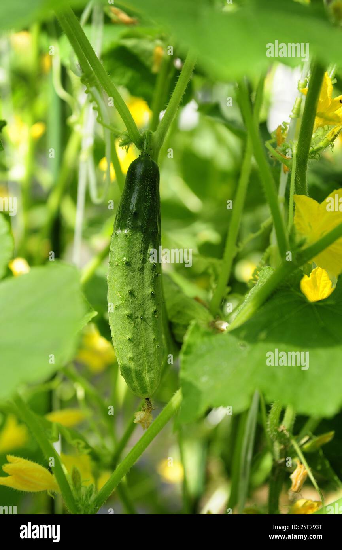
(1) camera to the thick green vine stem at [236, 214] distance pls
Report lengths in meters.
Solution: 0.512 metres
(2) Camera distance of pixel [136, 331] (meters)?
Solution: 0.428 metres
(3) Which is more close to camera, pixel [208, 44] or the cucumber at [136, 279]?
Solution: pixel [208, 44]
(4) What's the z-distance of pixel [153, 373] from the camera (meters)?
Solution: 0.436 metres
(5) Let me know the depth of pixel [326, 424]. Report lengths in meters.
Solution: 0.533 metres
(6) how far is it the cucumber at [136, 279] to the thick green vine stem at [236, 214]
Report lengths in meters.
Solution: 0.107 metres
